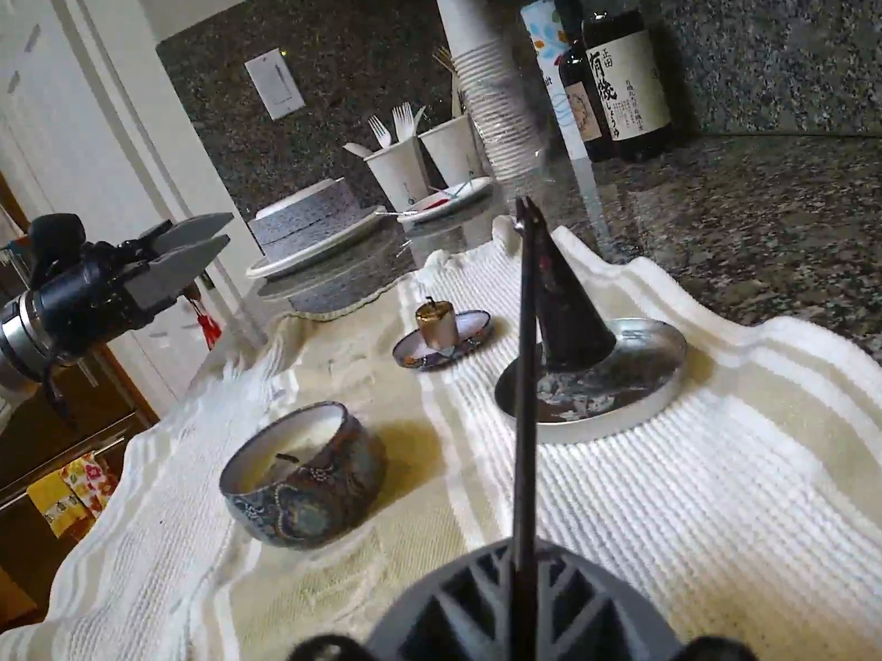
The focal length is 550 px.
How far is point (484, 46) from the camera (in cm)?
74.5
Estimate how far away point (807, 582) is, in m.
0.12
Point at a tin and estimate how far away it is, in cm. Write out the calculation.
Pixel: (305, 473)
Endpoints: (250, 534), (361, 423)
Apparent span = √((361 − 250)² + (534 − 423)²) = 157 px
Actual span ≈ 5.9 cm
Distance = focal length × actual span / apparent span = 550 × 5.9 / 157 = 20.7 cm
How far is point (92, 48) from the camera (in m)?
0.91
